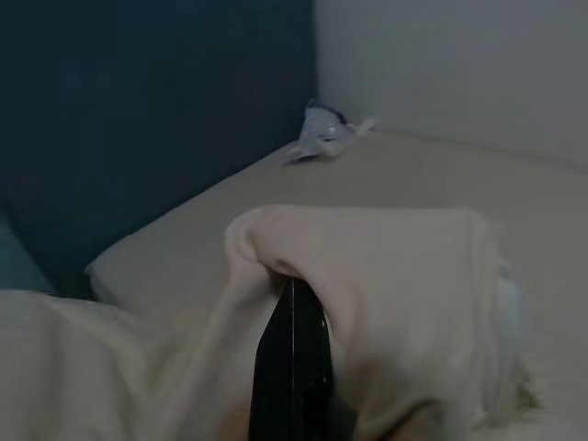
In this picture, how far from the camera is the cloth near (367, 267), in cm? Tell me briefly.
Measured from the camera, the cloth near (367, 267) is 9.7 cm away.

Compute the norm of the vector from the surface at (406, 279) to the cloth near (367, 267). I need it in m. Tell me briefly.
The Euclidean distance from the surface at (406, 279) to the cloth near (367, 267) measures 0.011 m.

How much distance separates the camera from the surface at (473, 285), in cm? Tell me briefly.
In camera coordinates, the surface at (473, 285) has a depth of 10.6 cm.

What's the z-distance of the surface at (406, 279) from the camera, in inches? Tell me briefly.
The surface at (406, 279) has a depth from the camera of 3.8 in.

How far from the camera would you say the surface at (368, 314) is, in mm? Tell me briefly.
From the lens, the surface at (368, 314) is about 85 mm away.

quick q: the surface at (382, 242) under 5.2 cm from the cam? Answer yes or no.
No.

